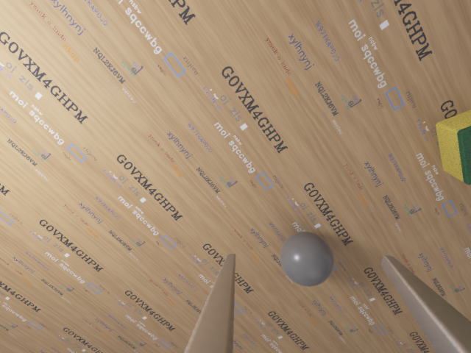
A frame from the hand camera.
**The surface at (174,305), the ball: which is nearer to the fingertips?**
the ball

**Okay so which is closer to the fingers, the surface at (10,233) or the surface at (101,6)?**
the surface at (101,6)

